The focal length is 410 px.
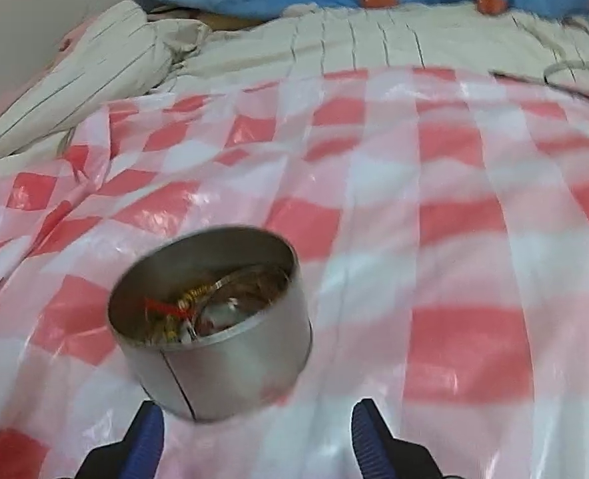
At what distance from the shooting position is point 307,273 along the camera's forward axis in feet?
0.824

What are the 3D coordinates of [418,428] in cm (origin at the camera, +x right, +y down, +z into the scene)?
(5.0, 7.1, 14.3)

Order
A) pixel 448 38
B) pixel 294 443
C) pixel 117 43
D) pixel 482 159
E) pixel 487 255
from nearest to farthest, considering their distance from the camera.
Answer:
pixel 294 443, pixel 487 255, pixel 482 159, pixel 448 38, pixel 117 43

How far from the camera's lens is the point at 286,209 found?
29.6 centimetres

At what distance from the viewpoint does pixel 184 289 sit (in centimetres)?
23.9

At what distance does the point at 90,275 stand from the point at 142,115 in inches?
14.42

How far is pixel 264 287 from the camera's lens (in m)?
0.230

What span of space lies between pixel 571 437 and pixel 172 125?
1.699 feet

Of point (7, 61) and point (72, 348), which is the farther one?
point (7, 61)

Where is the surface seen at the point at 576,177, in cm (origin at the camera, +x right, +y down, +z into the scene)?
(20.2, -5.3, 24.3)

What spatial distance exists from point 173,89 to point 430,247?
62.8 cm

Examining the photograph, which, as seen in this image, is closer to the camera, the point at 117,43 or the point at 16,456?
the point at 16,456

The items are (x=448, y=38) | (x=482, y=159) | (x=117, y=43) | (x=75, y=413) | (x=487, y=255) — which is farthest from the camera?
(x=117, y=43)

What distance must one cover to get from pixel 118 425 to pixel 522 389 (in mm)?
188

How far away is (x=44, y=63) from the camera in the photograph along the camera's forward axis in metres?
0.738

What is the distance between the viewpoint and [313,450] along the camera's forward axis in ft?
0.481

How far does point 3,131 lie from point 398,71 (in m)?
0.596

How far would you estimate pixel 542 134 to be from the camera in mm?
326

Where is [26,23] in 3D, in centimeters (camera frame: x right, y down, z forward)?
(-63.8, -58.2, 76.5)

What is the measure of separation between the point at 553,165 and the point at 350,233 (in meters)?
0.171

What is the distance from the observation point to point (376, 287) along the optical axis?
220 millimetres

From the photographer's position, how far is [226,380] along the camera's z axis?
0.166m

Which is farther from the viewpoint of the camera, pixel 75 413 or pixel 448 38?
pixel 448 38
